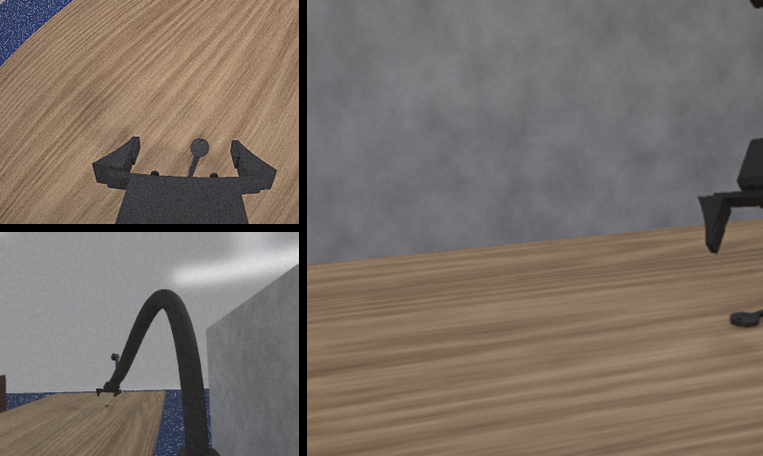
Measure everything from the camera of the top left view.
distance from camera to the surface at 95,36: 352 millimeters
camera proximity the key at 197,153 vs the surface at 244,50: the key at 197,153
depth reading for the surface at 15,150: 284 millimeters
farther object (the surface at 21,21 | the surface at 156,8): the surface at 21,21
